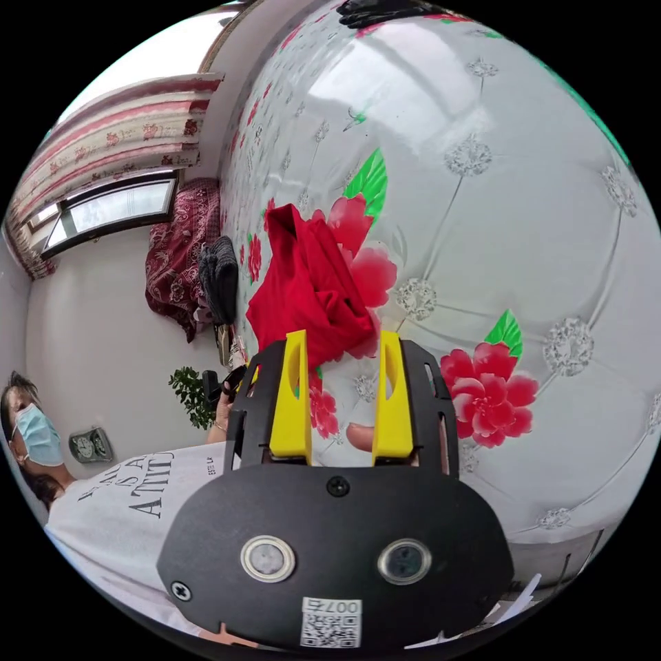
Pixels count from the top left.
Which is farther from the spot the photo was taken from, the spot at pixel x=353, y=229 or the spot at pixel x=480, y=451? Use a full sentence.
=> Of the spot at pixel x=353, y=229 and the spot at pixel x=480, y=451, the more distant from the viewpoint is the spot at pixel x=353, y=229.
How far are the spot at pixel x=193, y=263 and the spot at pixel x=478, y=357 from each other? (Unit: cm) Use a full sentence.
=> The direct distance between the spot at pixel x=193, y=263 and the spot at pixel x=478, y=357 works out to 140.9 centimeters.
When you look at this picture and think about how far things are from the camera, which would you say is nearer, the spot at pixel x=193, y=263 or the spot at pixel x=487, y=401? Use a full sentence.
=> Comparing the spot at pixel x=193, y=263 with the spot at pixel x=487, y=401, the nearer to the camera is the spot at pixel x=487, y=401.
Quick sanity check: the spot at pixel x=478, y=357 more than 30 centimeters out from the camera?
=> no
The spot at pixel x=487, y=401 and the spot at pixel x=353, y=229: distance? (Unit: cm) Use a full sentence.
=> The segment joining the spot at pixel x=487, y=401 and the spot at pixel x=353, y=229 has a length of 18.2 centimeters.
If you measured straight from the spot at pixel x=480, y=451 to the spot at pixel x=485, y=368 with a ruler, what would you get? (Unit: cm) Use a full sentence.
=> Measured point to point, the spot at pixel x=480, y=451 and the spot at pixel x=485, y=368 are 6.4 centimeters apart.
